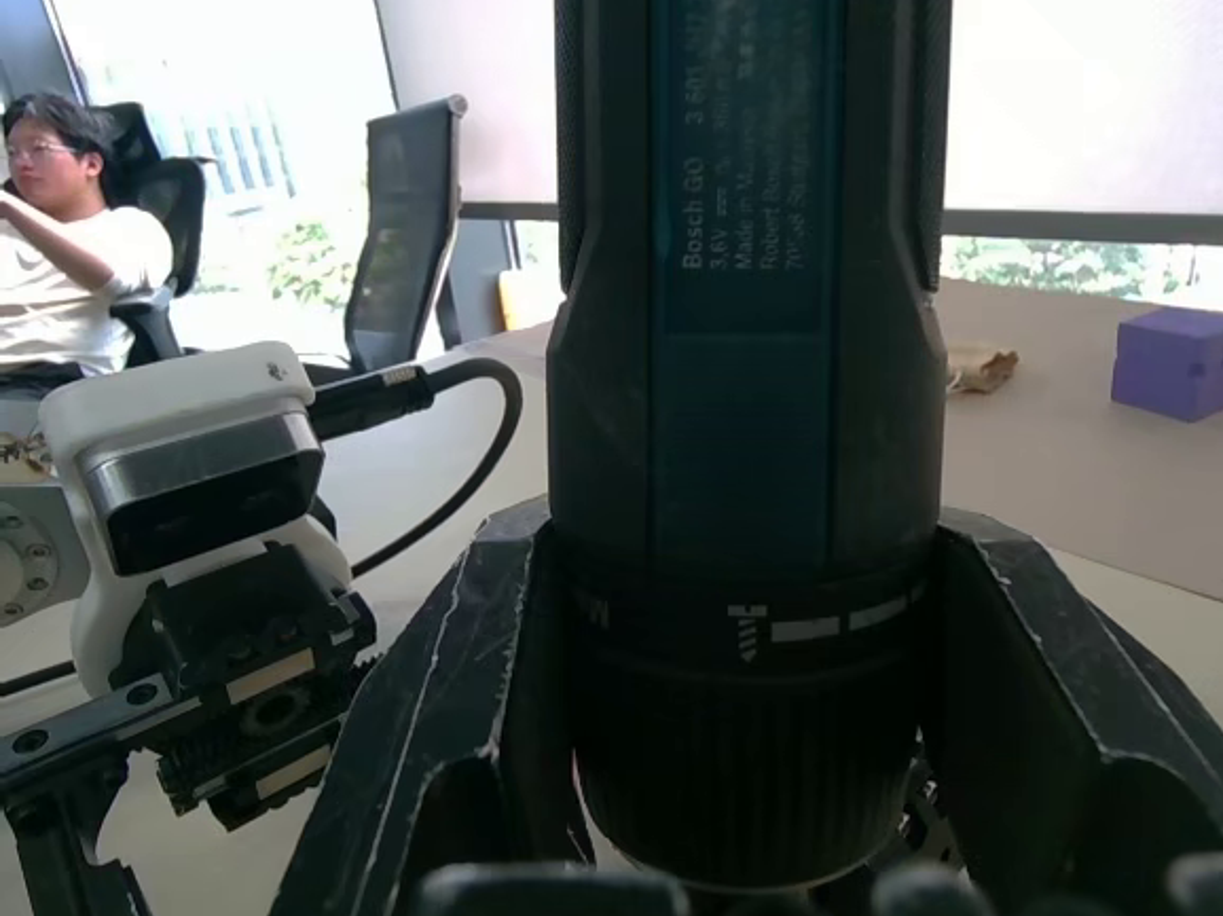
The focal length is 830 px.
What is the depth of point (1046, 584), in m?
0.07
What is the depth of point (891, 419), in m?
0.07
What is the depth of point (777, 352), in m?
0.07
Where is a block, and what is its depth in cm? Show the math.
Position in the image: (1181, 358)
Edges: (1174, 416), (1189, 309)
Size in pixels = √((1189 − 1174)² + (416 − 309)²) = 108 px
True size ≈ 6.4 cm
Distance from the camera = focal length × true size ÷ size in pixels = 830 × 6.4 ÷ 108 = 49.2 cm
